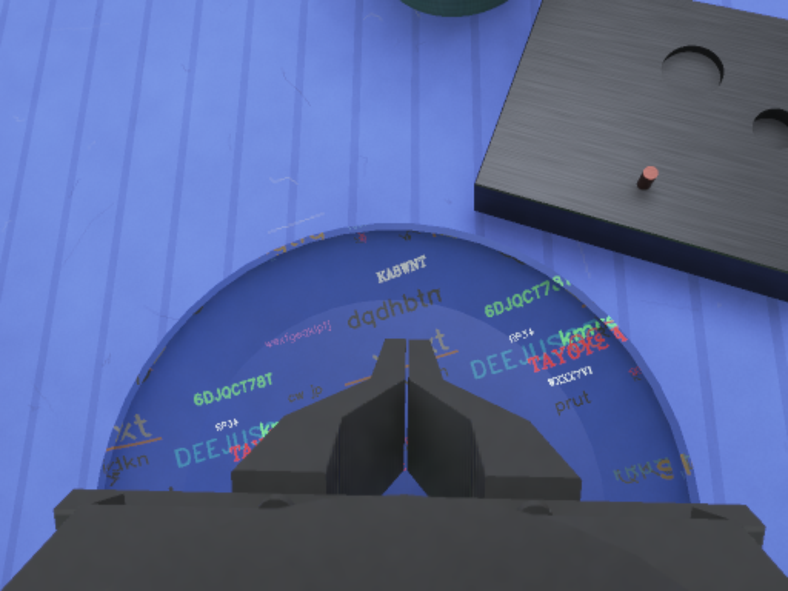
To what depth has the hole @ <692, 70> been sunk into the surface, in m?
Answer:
0.003
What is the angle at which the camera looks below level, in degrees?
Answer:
73
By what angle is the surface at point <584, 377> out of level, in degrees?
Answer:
23
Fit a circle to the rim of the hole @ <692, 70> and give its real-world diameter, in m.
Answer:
0.019
